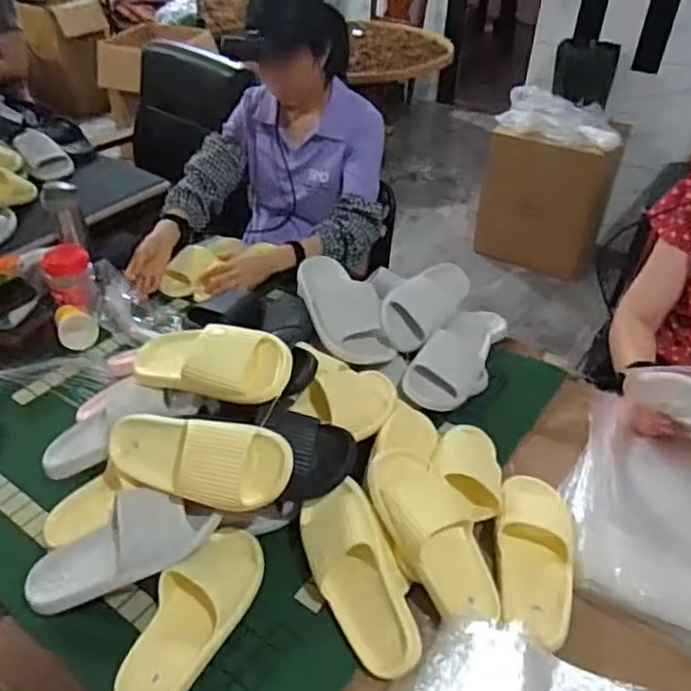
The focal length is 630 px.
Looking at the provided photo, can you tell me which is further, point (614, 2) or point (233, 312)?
point (614, 2)

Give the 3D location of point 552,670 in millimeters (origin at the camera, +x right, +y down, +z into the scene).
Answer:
(230, 360, 685)

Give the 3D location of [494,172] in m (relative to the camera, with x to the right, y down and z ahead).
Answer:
(0.540, -0.627, 2.354)

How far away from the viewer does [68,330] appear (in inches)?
45.59

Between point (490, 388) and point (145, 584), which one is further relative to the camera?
point (490, 388)

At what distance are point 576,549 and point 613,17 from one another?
6.353 ft

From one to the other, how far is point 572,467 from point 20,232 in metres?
1.161

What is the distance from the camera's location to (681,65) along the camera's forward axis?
81.79 inches

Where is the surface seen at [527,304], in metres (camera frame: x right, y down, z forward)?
(0.603, -0.135, 2.122)

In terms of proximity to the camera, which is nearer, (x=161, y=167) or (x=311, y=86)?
(x=311, y=86)

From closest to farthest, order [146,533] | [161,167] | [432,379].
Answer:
[146,533]
[432,379]
[161,167]

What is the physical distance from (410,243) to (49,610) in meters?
2.012

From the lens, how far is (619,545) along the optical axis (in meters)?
0.796

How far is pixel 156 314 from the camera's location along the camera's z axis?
1.221 metres

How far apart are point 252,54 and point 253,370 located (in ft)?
2.272

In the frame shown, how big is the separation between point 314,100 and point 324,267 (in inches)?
17.45

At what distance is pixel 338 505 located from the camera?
78.3 centimetres

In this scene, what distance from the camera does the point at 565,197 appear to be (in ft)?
7.676

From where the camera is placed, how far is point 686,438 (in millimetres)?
983

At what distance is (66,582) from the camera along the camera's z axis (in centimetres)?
75.5

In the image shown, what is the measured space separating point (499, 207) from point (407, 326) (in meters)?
1.508

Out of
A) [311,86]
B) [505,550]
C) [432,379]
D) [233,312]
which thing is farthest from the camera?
[311,86]

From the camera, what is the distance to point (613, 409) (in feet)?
3.344
